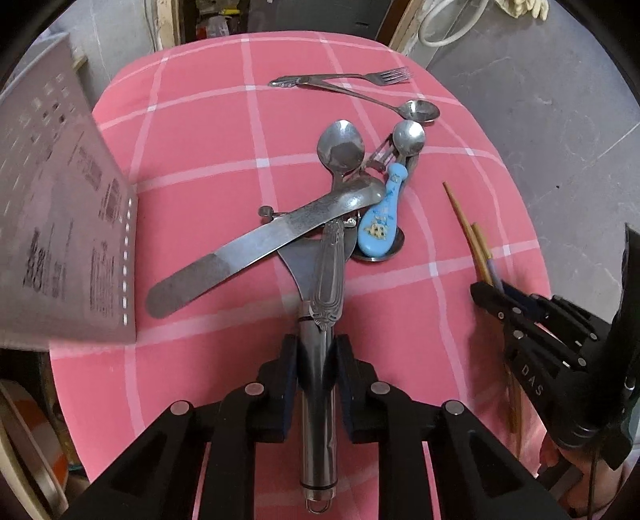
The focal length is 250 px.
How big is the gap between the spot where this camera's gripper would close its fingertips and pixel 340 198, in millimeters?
82

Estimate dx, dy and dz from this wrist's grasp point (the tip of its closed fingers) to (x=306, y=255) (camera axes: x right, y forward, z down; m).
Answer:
(-0.005, 0.000, -0.048)

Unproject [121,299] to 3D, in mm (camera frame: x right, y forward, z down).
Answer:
(-107, 103, 11)

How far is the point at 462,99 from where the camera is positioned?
50.5cm

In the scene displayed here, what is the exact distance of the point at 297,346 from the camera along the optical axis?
0.11 metres

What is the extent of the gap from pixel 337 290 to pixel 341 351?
30 mm

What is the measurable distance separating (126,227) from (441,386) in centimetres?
21.3

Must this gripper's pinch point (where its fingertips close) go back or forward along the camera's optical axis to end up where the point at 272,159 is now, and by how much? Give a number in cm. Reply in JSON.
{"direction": "forward", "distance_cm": 2.2}

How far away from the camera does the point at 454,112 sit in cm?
21.4

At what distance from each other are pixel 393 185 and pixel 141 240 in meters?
0.16

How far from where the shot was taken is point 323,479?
8.0 centimetres

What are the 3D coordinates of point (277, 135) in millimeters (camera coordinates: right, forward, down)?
(-29, 159, -106)

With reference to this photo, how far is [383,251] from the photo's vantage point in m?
0.13

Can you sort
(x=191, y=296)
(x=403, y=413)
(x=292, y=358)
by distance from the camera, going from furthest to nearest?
(x=191, y=296) > (x=292, y=358) > (x=403, y=413)

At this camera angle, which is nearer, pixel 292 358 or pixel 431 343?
pixel 292 358

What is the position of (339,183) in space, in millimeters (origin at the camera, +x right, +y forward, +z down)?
(15, 149, -61)

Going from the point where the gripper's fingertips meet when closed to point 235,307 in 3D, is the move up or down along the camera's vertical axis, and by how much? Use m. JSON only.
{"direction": "up", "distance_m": 0.020}

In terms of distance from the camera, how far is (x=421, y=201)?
15.9cm

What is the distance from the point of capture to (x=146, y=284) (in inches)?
4.49

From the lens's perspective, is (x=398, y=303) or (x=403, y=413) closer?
(x=403, y=413)

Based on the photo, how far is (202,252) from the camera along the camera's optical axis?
12.5 centimetres

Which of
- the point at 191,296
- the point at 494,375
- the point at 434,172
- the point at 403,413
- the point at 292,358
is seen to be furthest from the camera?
the point at 434,172

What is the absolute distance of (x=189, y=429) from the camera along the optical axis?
5.6 cm

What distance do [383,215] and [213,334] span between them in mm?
113

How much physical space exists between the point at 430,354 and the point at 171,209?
0.588ft

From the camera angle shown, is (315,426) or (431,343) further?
(431,343)

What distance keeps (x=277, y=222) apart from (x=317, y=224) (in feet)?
0.07
